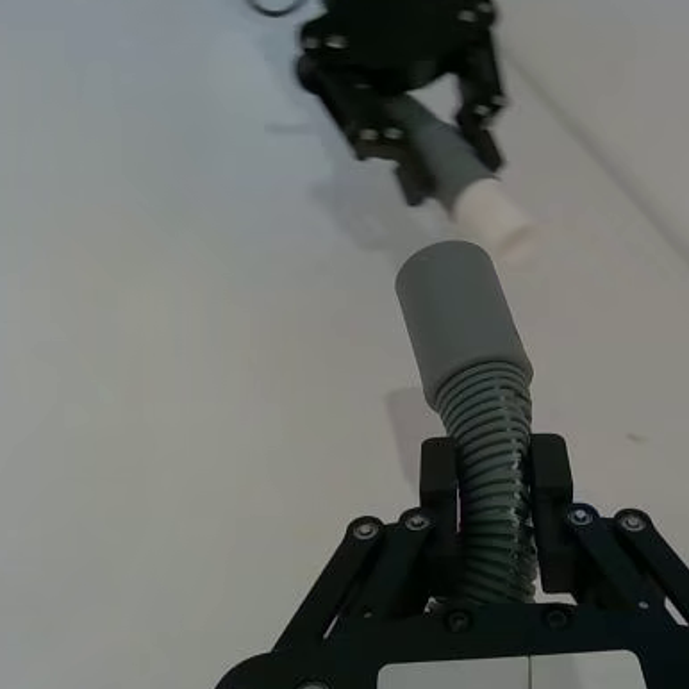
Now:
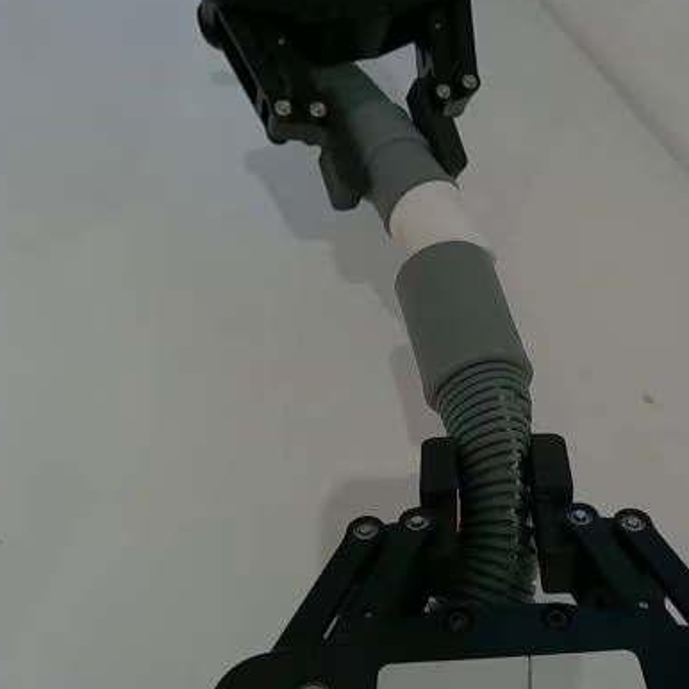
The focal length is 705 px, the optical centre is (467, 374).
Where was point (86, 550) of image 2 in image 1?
[143, 547]
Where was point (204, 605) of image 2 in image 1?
[244, 596]
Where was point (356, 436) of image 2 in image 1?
[374, 457]
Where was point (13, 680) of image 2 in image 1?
[83, 652]
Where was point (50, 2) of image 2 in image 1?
[106, 84]
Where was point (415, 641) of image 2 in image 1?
on the gripper
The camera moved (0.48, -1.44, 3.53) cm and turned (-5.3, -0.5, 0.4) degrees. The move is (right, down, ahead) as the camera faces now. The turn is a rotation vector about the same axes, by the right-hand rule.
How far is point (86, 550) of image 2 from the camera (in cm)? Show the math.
Same point in image 1: (143, 547)
Lens distortion: small
Corrected for the turn = (143, 547) rotated by (5.3, 0.5, -0.4) degrees = (157, 481)
Shift in x = 157 - 86 = 71 px
Pixels from centre = 157 - 467 = -310 px
Depth = (focal length × move right - pixels from centre × move ahead) / shift = (705 × 0.48 - (-310) × 3.53) / 71 = (338.4 - (-1094.3)) / 71 = 1432.7 / 71 = 20.2 cm
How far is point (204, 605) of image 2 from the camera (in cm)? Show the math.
Same point in image 1: (244, 596)
Lens distortion: small
Corrected for the turn = (244, 596) rotated by (5.3, 0.5, -0.4) degrees = (257, 527)
Shift in y = 527 - 605 = -78 px
Pixels from centre = 527 - 374 = 153 px
Depth = (focal length × move down - pixels from centre × move ahead) / shift = (705 × (-1.44) - 153 × 3.53) / (-78) = (-1015.2 - 540.09) / (-78) = -1555.29 / (-78) = 19.9 cm
